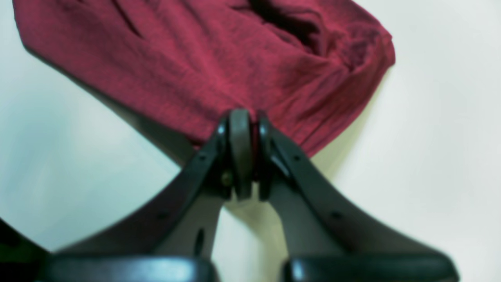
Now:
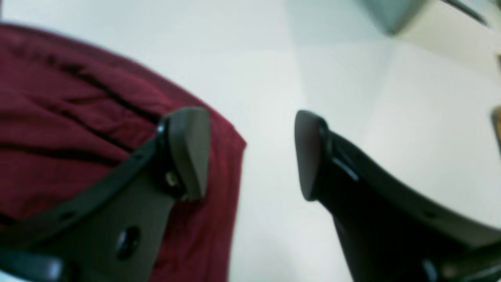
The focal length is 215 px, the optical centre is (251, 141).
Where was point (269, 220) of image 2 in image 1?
out of view
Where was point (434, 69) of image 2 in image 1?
out of view
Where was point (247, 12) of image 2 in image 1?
out of view
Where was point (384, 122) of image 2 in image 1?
out of view
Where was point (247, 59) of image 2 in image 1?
out of view
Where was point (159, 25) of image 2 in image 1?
out of view
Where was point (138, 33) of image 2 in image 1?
out of view
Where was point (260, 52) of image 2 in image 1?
out of view
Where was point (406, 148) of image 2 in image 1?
out of view
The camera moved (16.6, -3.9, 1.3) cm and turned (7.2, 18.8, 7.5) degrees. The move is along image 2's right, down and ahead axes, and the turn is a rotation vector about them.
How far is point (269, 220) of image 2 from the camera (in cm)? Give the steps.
Match in image 1: out of view, so can't triangulate
Estimated depth ~ 19.8 cm
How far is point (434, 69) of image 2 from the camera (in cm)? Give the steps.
Match in image 1: out of view, so can't triangulate
Estimated depth ~ 34.2 cm
